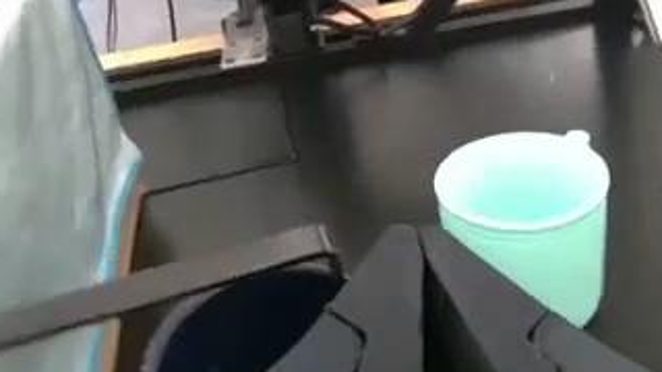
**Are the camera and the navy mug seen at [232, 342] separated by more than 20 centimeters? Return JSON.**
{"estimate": true}

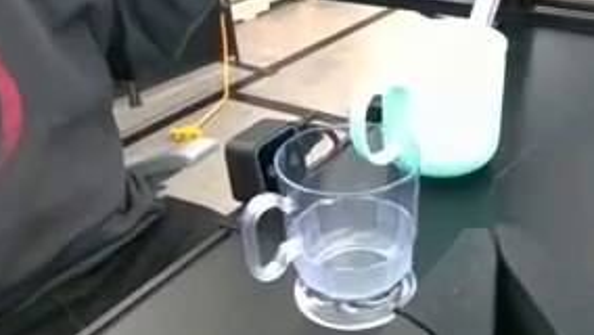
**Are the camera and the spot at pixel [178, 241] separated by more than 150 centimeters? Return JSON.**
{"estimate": false}

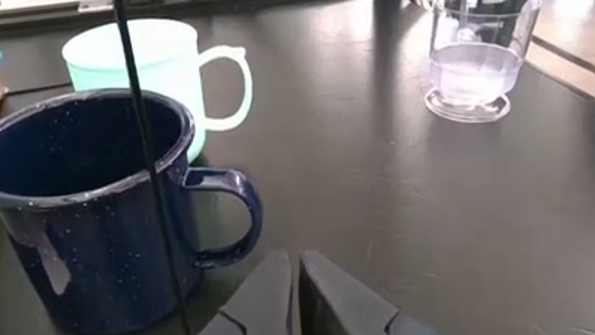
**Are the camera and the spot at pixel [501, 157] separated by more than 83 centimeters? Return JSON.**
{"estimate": false}

